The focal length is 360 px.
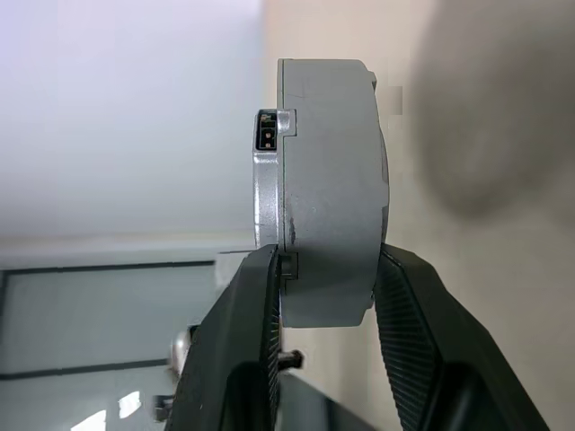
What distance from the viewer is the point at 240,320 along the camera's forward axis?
0.065 metres

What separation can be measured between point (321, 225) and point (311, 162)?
16 mm

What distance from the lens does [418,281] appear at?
73mm

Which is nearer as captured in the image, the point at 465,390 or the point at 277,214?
the point at 465,390

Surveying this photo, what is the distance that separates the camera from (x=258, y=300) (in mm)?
69

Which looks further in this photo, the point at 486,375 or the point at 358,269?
the point at 358,269

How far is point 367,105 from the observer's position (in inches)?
3.87

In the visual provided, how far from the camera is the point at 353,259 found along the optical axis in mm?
90

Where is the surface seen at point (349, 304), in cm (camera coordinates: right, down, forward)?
(1.8, 2.5, 10.0)

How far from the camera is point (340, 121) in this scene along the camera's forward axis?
9.5 centimetres

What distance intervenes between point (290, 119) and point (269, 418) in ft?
0.230

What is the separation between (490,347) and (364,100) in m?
0.069

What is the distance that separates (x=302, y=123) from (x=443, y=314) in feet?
0.189

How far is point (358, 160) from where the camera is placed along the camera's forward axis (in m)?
0.091

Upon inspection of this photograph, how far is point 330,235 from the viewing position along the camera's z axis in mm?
88

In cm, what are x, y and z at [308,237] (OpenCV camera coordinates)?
(0.6, 0.5, 8.8)

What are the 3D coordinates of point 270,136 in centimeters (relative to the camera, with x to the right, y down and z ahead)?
(-0.4, -2.2, 9.9)

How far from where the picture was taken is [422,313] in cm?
6.6

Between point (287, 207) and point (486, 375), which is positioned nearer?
point (486, 375)

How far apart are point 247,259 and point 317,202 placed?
0.022m

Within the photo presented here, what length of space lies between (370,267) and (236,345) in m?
0.043
